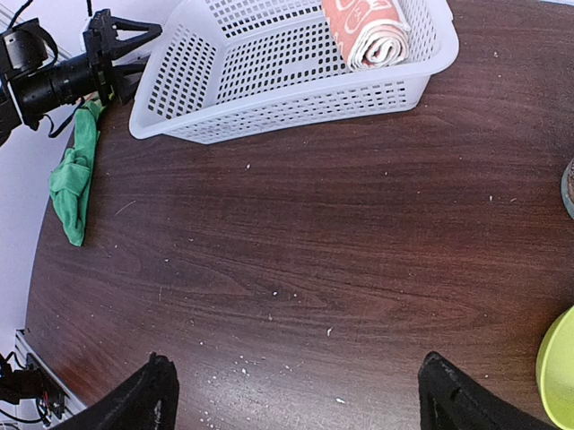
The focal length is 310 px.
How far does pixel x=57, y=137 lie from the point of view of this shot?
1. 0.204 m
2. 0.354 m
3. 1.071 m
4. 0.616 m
4.
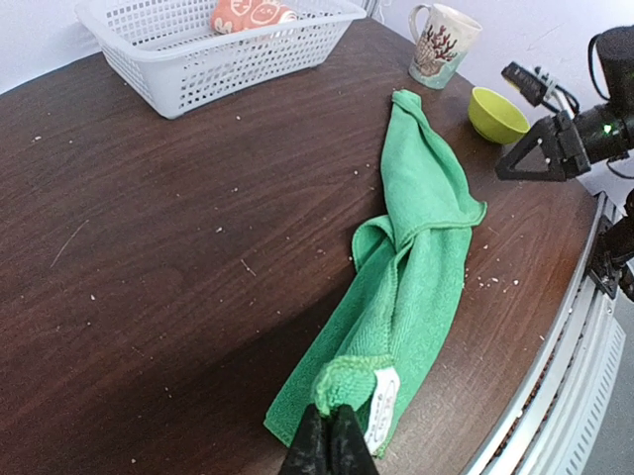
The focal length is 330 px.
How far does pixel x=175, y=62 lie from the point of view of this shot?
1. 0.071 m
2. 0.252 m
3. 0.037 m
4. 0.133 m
2.
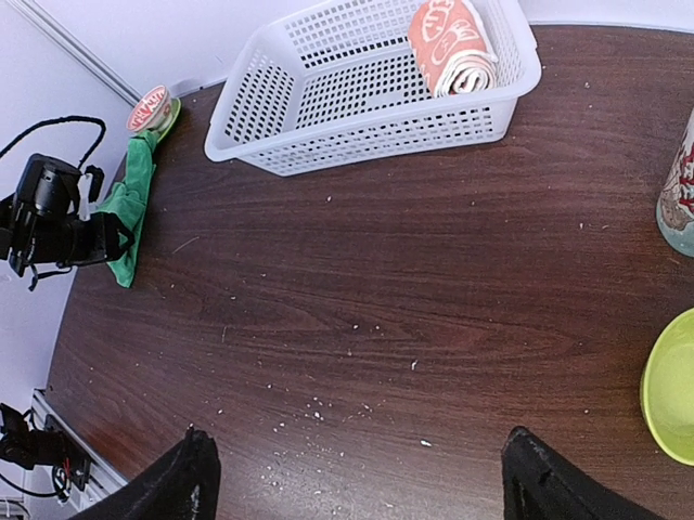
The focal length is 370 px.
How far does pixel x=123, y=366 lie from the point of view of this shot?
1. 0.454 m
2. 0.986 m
1.
